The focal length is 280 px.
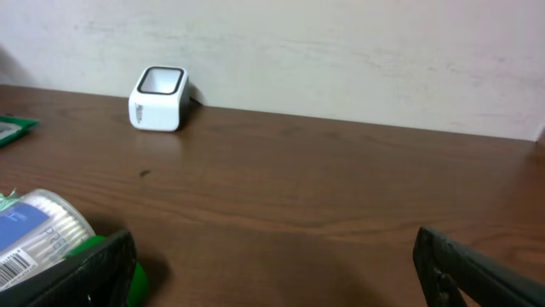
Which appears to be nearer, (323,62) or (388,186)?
(388,186)

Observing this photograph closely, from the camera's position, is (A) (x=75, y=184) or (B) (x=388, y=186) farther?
(B) (x=388, y=186)

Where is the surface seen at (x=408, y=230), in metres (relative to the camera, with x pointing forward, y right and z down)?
(0.340, 0.171, 0.097)

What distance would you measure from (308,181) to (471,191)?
0.255 metres

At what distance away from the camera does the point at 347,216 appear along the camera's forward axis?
35.3cm

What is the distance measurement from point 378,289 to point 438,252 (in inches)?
8.63

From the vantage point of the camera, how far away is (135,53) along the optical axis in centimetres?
57.7

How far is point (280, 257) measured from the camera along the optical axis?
29.1 centimetres

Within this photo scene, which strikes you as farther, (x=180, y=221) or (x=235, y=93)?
(x=235, y=93)

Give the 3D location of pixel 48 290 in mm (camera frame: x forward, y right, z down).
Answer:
(60, -48, 30)

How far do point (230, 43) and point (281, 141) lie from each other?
0.736ft

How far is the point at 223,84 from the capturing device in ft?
1.957

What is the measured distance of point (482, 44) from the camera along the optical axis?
51.6 cm

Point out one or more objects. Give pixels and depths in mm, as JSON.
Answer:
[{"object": "scanner", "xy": [157, 98], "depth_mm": 479}]

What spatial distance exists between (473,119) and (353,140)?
0.937 ft

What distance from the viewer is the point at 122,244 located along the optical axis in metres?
0.087

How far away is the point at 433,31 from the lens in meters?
0.510

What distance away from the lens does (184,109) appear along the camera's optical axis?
21.08 inches
